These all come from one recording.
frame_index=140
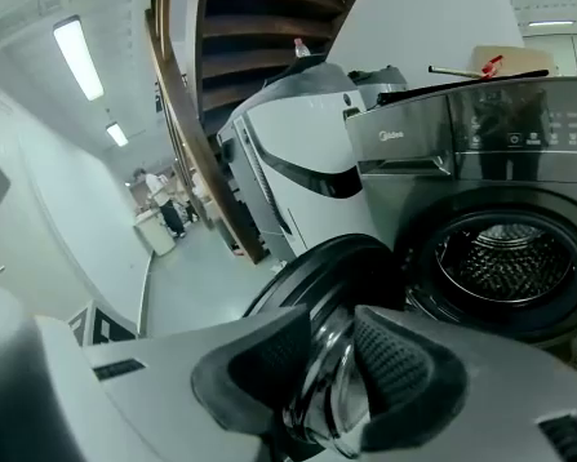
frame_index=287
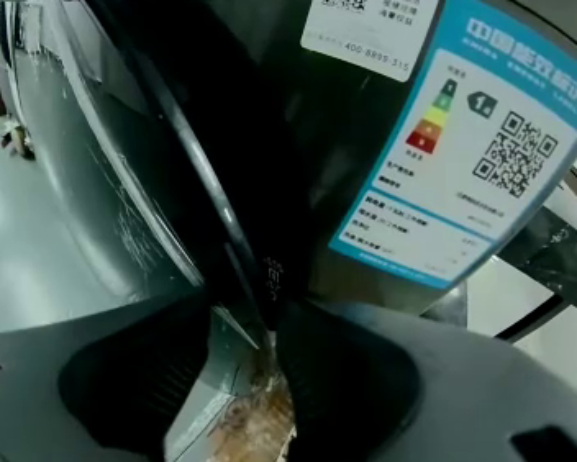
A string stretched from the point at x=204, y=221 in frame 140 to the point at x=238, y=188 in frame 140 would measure 226 cm.
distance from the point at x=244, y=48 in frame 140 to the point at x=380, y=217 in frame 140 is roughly 167 cm
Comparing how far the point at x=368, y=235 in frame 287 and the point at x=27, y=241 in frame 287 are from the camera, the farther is the point at x=27, y=241 in frame 287.
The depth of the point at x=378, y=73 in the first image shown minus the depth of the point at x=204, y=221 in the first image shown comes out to -292 cm.
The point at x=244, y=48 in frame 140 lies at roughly 116 cm from the camera.
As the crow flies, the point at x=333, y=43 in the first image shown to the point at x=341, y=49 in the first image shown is 11 cm.
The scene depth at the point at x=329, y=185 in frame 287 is 11 cm.
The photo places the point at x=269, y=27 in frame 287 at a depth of 7 cm.
